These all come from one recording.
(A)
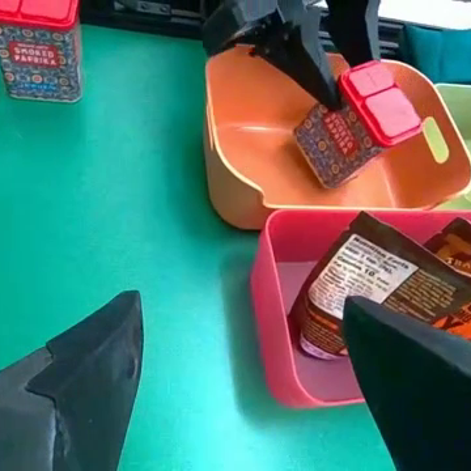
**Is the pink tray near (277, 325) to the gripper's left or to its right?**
Hmm, right.

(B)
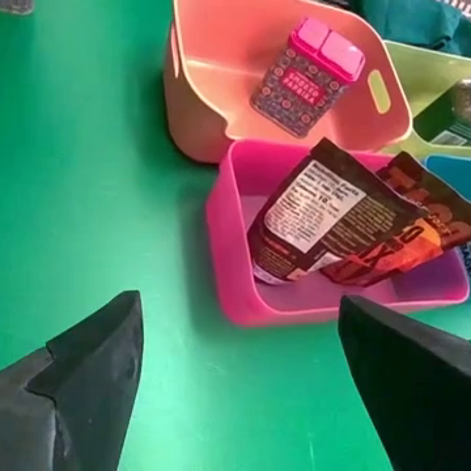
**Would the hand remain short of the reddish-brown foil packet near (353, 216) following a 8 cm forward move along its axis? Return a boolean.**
true

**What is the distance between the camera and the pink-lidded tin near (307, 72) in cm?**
It's roughly 35.3 cm from the lens.

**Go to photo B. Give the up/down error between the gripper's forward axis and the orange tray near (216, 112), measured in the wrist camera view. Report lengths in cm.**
A correction of 3.5 cm up.

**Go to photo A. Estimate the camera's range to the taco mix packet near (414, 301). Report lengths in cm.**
About 24.4 cm from the camera.

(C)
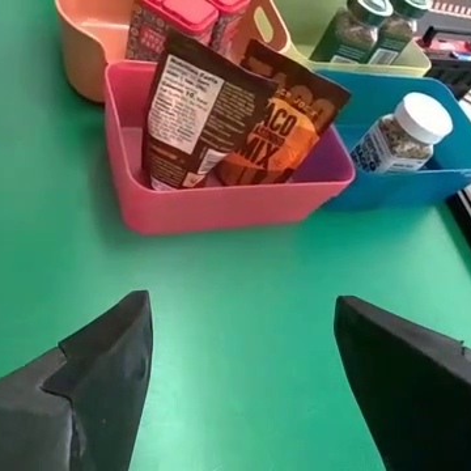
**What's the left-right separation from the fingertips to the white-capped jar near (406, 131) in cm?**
Around 14.5 cm to the right.

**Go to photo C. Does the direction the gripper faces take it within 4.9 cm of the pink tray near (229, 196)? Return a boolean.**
true

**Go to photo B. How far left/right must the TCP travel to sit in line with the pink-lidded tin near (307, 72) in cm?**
Best guess: 6.9 cm to the right.

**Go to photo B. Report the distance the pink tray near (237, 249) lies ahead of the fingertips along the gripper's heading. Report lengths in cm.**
That'd be 15.8 cm.

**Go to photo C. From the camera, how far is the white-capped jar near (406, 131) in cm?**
Approximately 33.7 cm.

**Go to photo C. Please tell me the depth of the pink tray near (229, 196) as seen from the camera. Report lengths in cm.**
I'd say 29.9 cm.

